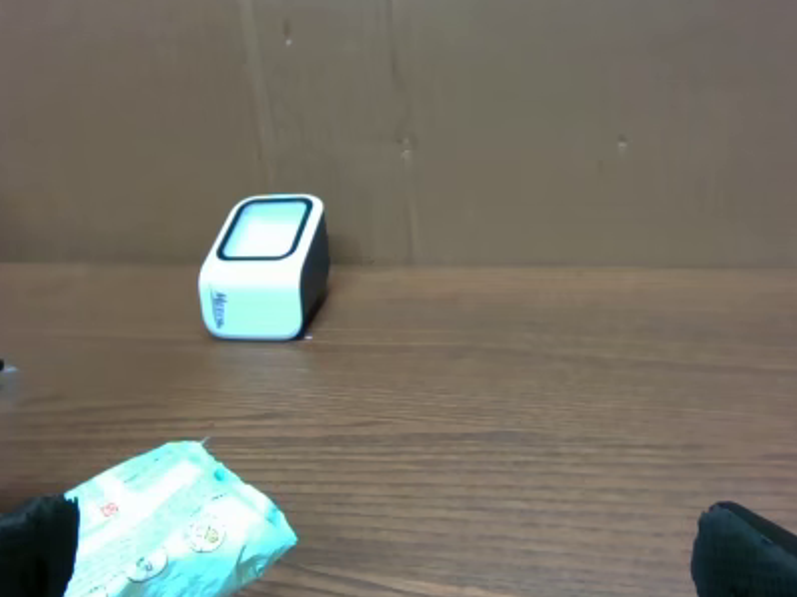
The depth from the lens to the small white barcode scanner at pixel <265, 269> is 52.2 cm.
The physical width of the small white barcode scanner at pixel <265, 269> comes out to 10.7 cm.
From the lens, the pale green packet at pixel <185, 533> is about 21.8 cm away.
